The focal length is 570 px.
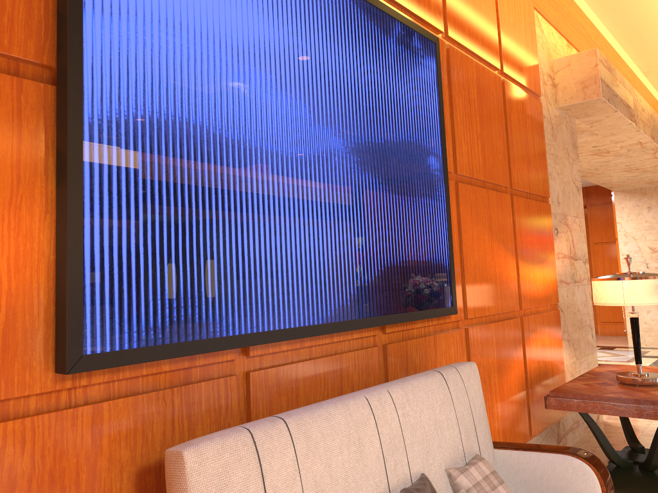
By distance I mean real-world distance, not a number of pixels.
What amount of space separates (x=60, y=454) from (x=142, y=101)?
3.02ft

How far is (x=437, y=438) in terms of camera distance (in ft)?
6.96

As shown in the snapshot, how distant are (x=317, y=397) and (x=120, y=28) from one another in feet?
4.53

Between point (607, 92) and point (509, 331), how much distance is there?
8.47 feet

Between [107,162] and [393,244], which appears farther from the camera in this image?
[393,244]

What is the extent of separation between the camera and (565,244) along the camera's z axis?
15.4 ft

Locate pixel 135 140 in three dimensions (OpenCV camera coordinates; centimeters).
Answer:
(-52, -22, 154)

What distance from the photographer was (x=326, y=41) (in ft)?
7.38

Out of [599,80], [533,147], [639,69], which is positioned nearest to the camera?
[533,147]

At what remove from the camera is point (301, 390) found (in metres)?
2.01

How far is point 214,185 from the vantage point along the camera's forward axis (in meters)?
1.74

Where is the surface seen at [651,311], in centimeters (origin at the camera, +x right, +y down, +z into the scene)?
(553, 151, 978)

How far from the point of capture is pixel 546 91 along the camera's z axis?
15.5 ft

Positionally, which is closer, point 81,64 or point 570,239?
point 81,64

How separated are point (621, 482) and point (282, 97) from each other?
3.07 meters

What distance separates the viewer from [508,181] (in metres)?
3.74

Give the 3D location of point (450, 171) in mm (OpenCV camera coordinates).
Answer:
(658, -286, 3094)

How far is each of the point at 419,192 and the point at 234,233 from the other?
1.19m

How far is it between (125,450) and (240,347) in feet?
1.38

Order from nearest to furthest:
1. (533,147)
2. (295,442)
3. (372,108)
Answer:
(295,442), (372,108), (533,147)

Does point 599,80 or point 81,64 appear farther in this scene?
point 599,80

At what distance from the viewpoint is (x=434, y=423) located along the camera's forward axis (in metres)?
2.13

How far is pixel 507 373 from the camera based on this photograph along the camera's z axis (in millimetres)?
3413
